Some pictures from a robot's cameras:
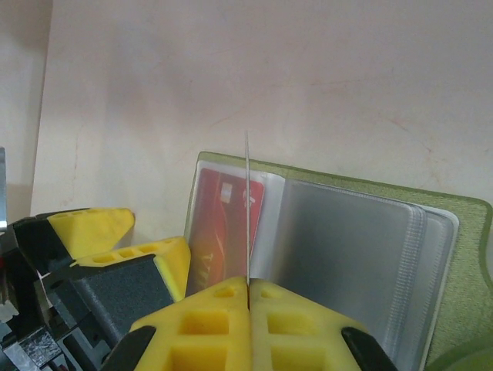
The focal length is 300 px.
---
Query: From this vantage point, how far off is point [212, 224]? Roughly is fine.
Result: The depth of point [212, 224] is 7 in.
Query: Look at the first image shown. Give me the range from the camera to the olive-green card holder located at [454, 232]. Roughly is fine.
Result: The olive-green card holder located at [454, 232] lies at roughly 4 in from the camera.
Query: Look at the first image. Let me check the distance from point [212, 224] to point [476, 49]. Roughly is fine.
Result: distance from point [212, 224] to point [476, 49] is roughly 6 in
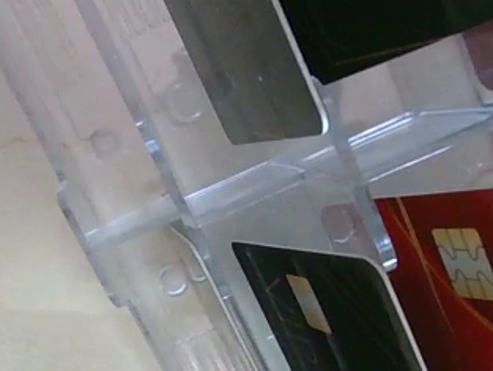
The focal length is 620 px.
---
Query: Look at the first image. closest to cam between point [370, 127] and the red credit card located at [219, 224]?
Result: Between point [370, 127] and the red credit card located at [219, 224], the one that comes first in depth is point [370, 127].
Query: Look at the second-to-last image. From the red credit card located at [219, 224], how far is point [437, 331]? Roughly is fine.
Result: The actual distance between the red credit card located at [219, 224] and point [437, 331] is close to 4 in.
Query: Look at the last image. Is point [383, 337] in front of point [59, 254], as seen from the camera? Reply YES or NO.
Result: YES.
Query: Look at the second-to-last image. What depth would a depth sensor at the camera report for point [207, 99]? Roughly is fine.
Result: The distance between the lens and point [207, 99] is 8 in.
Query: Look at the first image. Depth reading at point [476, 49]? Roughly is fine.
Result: In camera coordinates, point [476, 49] has a depth of 4 in.
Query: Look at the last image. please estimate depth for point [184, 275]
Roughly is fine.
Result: The z-distance from the camera to point [184, 275] is 6 in.
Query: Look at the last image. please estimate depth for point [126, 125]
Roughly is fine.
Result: Point [126, 125] lies at roughly 6 in from the camera.
